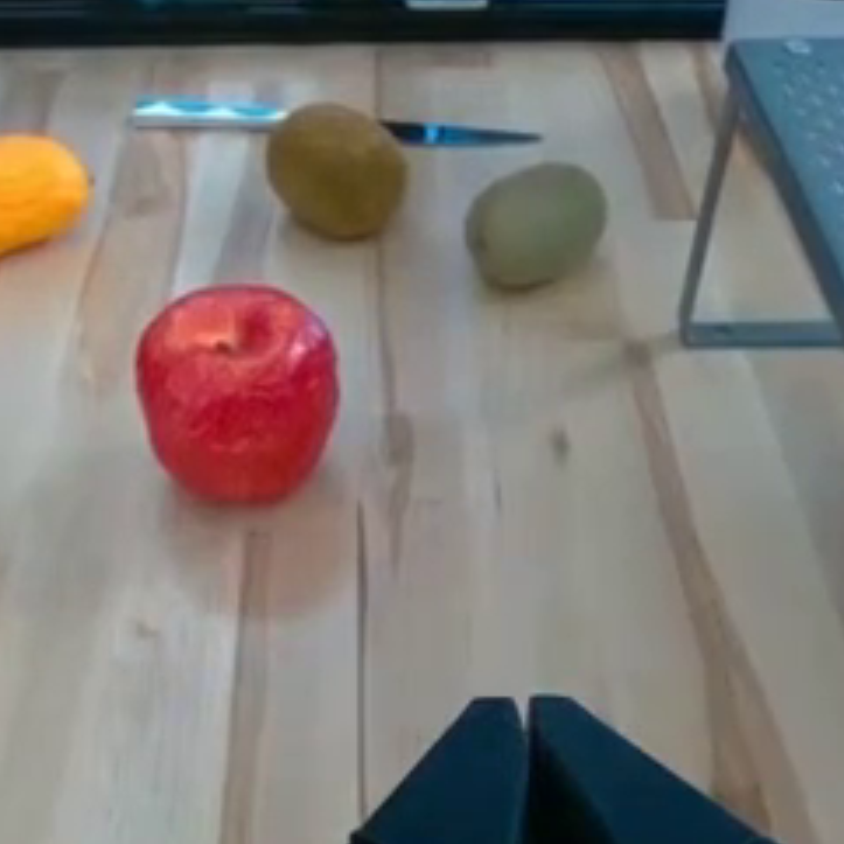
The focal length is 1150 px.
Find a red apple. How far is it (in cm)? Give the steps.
Position in the image: (239, 348)
Endpoints: (238, 285), (238, 502)
Span in the image = 502 - 285 = 217 px
Actual span ~ 8.0 cm
Depth = focal length * actual span / span in the image = 1150 * 8.0 / 217 = 42.4 cm
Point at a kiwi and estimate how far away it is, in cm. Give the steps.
Position in the image: (541, 208)
Endpoints: (472, 257), (601, 193)
Span in the image = sqrt((601 - 472)**2 + (257 - 193)**2) = 144 px
Actual span ~ 6.9 cm
Depth = focal length * actual span / span in the image = 1150 * 6.9 / 144 = 55.1 cm
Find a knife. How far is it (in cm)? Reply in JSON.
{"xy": [159, 113], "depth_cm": 64.4}
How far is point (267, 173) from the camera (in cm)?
60.7
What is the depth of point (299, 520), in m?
0.445
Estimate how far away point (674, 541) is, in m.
0.439
